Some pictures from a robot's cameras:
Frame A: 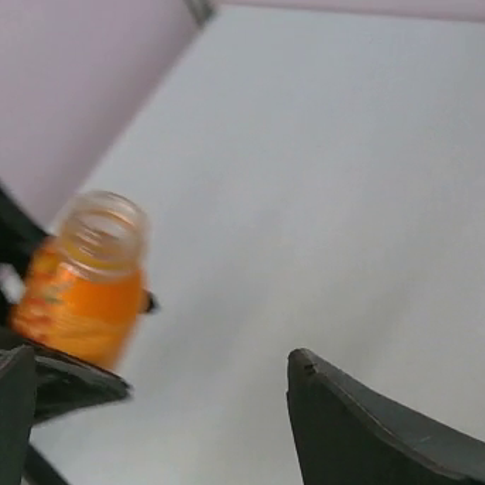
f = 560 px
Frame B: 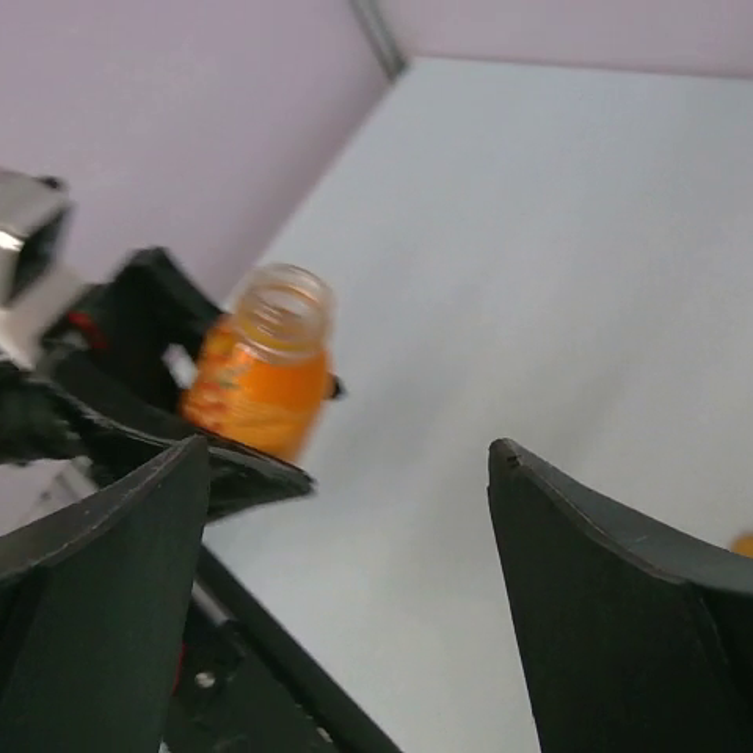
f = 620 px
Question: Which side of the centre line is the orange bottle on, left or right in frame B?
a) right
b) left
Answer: b

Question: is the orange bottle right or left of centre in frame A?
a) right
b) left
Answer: b

